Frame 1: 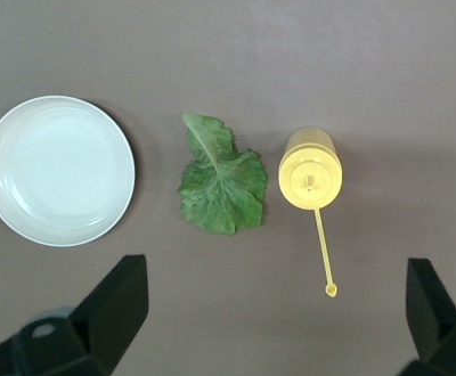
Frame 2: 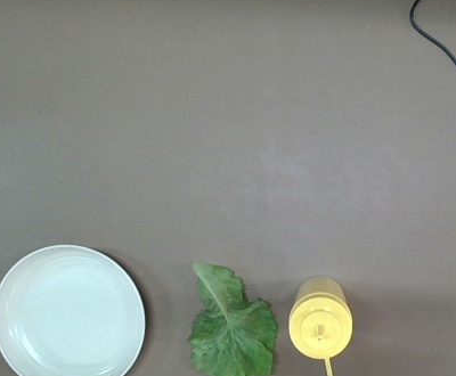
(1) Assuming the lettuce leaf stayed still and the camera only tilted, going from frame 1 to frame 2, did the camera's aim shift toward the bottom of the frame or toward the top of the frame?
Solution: toward the top of the frame
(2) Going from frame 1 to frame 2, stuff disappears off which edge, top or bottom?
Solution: bottom
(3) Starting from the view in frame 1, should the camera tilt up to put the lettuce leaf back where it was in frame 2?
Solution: yes
